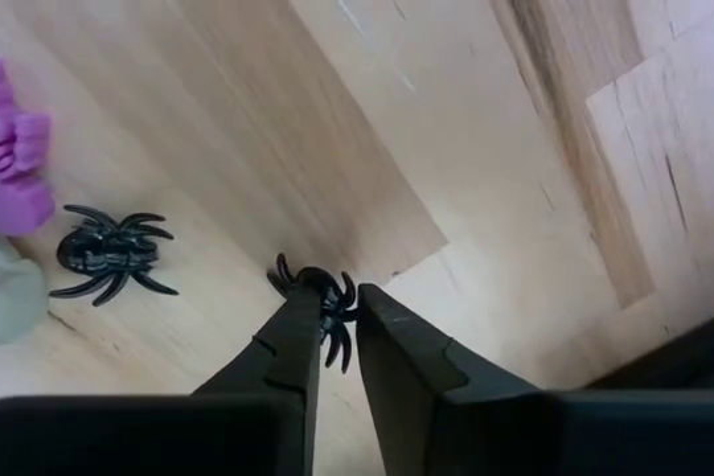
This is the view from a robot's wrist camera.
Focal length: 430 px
If each half of the frame held a separate inventory, which half's inventory, left or right, would be missing the black toy spider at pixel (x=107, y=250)? Return JSON.
=> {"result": "right"}
If the gripper sweeps from the far left of the camera view to the far right, does it pass the black toy spider before or after passing its current position? Return JSON.
=> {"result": "before"}
